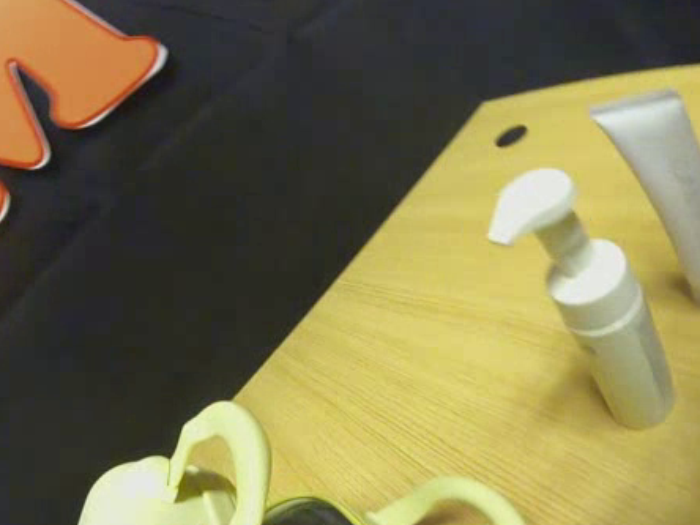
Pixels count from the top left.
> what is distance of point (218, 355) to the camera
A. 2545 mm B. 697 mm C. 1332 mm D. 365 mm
B
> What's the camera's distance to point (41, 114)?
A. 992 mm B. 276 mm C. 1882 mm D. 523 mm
D
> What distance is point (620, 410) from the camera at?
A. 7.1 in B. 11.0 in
B
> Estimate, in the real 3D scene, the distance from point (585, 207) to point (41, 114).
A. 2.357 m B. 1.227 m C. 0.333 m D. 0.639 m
D
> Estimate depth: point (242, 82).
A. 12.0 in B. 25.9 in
B
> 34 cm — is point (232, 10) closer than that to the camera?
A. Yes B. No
B
